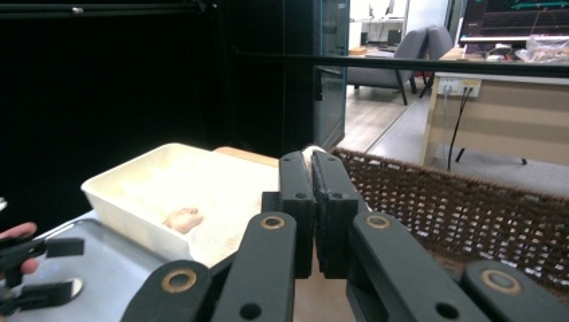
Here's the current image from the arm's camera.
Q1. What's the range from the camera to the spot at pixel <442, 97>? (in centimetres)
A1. 139.7 cm

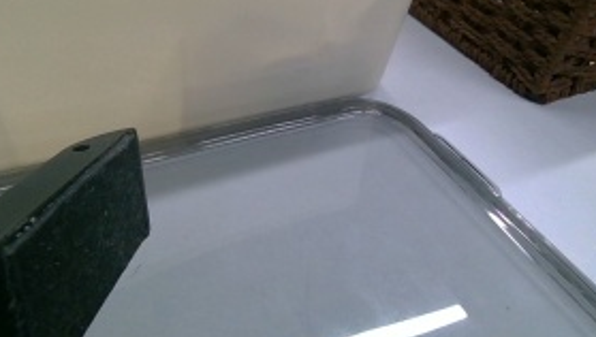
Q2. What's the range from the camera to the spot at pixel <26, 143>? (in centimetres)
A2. 15.7 cm

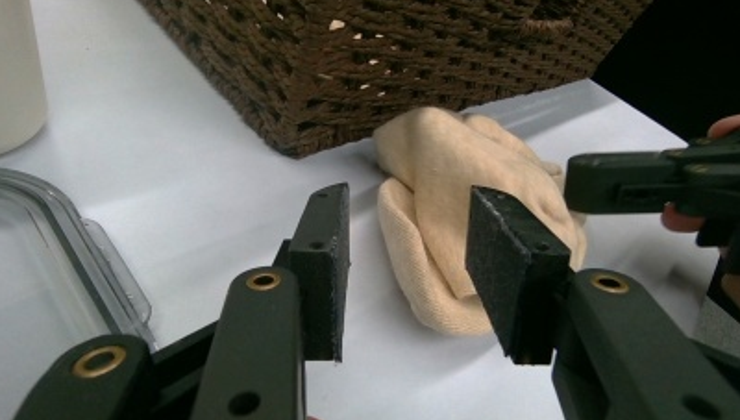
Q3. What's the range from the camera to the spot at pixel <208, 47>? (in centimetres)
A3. 19.3 cm

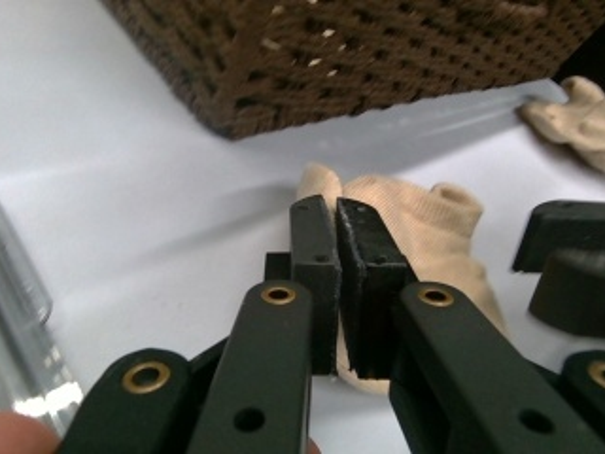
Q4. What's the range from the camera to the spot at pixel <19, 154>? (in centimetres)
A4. 12.2 cm

